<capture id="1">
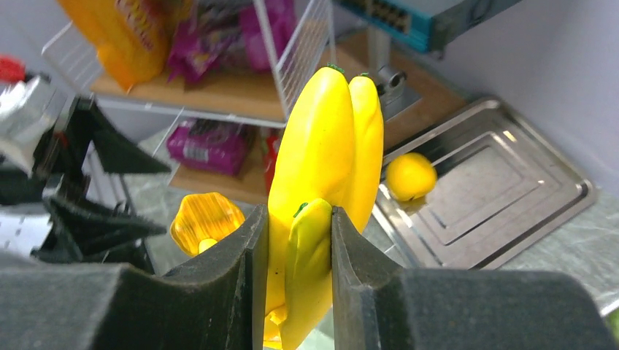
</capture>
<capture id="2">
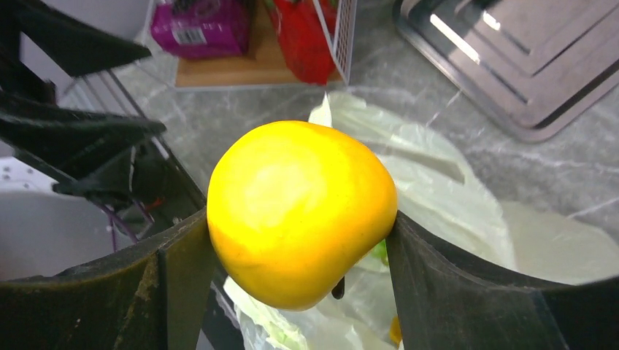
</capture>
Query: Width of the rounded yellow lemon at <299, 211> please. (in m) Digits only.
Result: 0.066
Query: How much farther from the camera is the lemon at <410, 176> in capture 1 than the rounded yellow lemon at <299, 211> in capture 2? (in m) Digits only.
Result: 0.391
